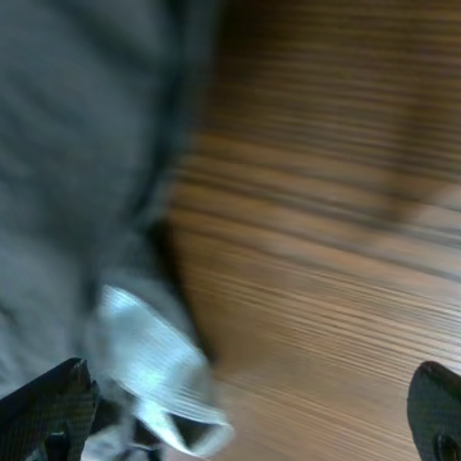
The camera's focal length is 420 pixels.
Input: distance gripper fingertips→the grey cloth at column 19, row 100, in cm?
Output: Approximately 11.5 cm
